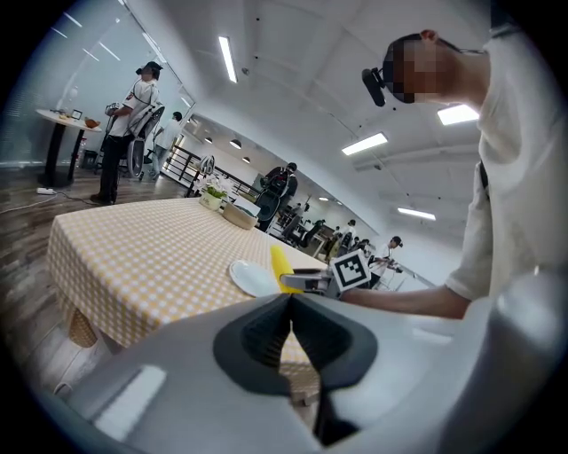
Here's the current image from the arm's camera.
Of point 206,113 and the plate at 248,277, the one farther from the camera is point 206,113.
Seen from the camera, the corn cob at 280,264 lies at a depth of 32 centimeters.
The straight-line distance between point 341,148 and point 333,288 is 457 centimeters.
